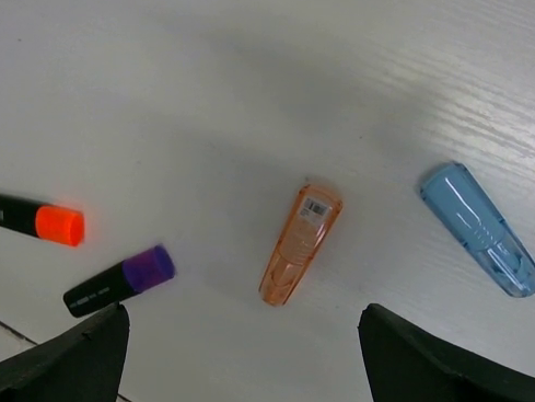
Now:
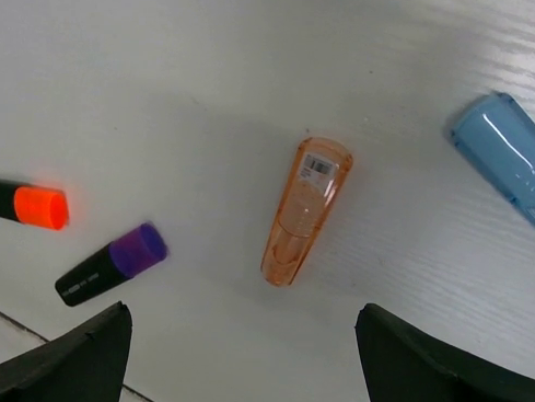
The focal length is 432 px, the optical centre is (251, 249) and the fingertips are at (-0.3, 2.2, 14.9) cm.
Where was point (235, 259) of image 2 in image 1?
[237, 280]
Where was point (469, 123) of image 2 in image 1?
[435, 184]
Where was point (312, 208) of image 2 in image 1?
[307, 241]
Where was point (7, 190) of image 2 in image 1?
[29, 208]
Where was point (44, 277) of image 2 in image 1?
[53, 289]
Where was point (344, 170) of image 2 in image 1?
[335, 212]
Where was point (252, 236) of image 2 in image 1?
[253, 262]
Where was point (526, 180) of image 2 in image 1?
[475, 230]
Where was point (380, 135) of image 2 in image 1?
[365, 186]
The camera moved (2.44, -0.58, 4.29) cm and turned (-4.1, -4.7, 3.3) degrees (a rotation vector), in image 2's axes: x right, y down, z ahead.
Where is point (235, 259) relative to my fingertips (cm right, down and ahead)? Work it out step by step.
Same point in image 1: (237, 280)
Lens distortion: small
Corrected for the turn = (237, 280) rotated by (4.1, 4.7, -3.3) degrees = (273, 249)
Shift in x = 273 - 235 = 38 px
Pixels from centre = 273 - 251 = 22 px
Depth = (focal length * move right - pixels from centre * move ahead) / shift = (432 * 2.44 - 22 * 4.29) / 38 = (1054.08 - 94.38) / 38 = 959.7 / 38 = 25.3 cm
Right of the camera = (x - centre x) * depth / focal length = (235 - 251) * 25.3 / 432 = -0.9 cm
Down from the camera = (y - centre y) * depth / focal length = (259 - 249) * 25.3 / 432 = 0.6 cm
From the fingertips = (right, down, depth) - fingertips = (-0.9, 0.6, 25.3) - (-0.3, 2.2, 14.9) = (-0.6, -1.6, 10.4) cm
Between the fingers? no
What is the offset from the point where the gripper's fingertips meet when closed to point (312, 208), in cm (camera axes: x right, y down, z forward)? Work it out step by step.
Same point in image 1: (307, 241)
Lens distortion: small
Corrected for the turn = (307, 241) rotated by (4.1, 4.7, -3.3) degrees = (342, 205)
Shift in x = 342 - 312 = 30 px
Pixels from centre = 342 - 251 = 91 px
Depth = (focal length * move right - pixels from centre * move ahead) / shift = (432 * 2.44 - 91 * 4.29) / 30 = (1054.08 - 390.39) / 30 = 663.69 / 30 = 22.1 cm
Right of the camera = (x - centre x) * depth / focal length = (312 - 251) * 22.1 / 432 = 3.1 cm
Down from the camera = (y - centre y) * depth / focal length = (208 - 249) * 22.1 / 432 = -2.1 cm
From the fingertips = (right, down, depth) - fingertips = (3.1, -2.1, 22.1) - (-0.3, 2.2, 14.9) = (3.4, -4.3, 7.2) cm
Between the fingers? no
